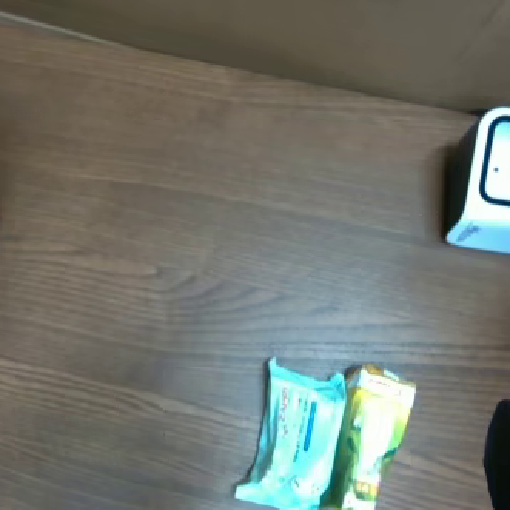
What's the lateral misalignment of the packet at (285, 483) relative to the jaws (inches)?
Right 2.4 inches
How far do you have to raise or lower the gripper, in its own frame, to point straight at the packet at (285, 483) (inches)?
Down 11.6 inches
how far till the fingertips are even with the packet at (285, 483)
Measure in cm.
22.8 centimetres
